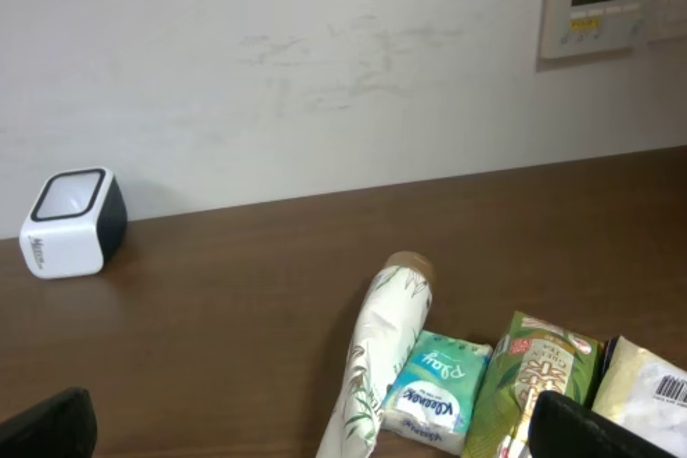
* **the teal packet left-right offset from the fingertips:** Right by 7.2 cm
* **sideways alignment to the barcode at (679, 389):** Right by 17.9 cm
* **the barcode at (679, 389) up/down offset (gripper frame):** Down by 8.1 cm
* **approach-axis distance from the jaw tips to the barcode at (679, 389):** 9.7 cm
